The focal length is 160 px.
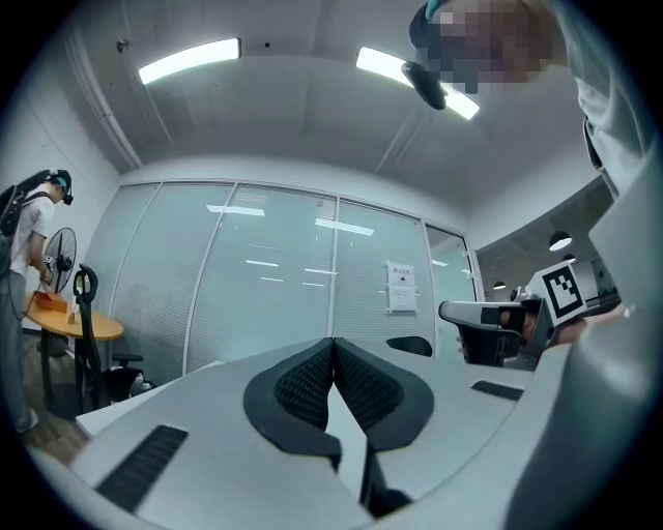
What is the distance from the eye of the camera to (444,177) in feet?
7.861

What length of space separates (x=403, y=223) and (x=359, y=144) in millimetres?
1529

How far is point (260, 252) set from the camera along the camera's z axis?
4.376 feet

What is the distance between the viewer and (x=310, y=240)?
4.870 ft

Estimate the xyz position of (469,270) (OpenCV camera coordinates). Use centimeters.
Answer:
(216.7, 10.1, 203.4)

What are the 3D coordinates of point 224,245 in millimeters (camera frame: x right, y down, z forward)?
(-1010, -172, 1266)

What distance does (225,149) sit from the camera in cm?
163.5

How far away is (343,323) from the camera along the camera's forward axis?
1.312 m

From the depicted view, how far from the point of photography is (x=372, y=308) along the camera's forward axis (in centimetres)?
142.0

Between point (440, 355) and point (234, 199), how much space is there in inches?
112.90

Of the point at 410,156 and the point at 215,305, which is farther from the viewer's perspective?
the point at 410,156

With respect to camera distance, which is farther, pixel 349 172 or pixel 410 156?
pixel 410 156

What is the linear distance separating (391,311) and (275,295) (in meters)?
1.092

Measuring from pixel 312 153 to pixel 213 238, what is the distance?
1686 mm

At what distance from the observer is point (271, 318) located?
118.2cm

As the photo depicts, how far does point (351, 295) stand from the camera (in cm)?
141.4

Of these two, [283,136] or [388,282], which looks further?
[283,136]
